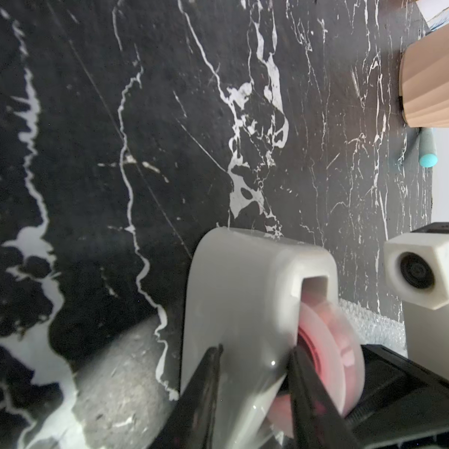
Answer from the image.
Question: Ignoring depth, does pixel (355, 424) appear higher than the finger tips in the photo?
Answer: No.

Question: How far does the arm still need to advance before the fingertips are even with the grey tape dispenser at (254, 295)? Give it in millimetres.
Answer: 6 millimetres.

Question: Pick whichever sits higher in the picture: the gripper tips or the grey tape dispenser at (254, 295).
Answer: The grey tape dispenser at (254, 295).

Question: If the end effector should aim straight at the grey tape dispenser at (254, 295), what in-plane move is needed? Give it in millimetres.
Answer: Left 0 millimetres, up 25 millimetres.

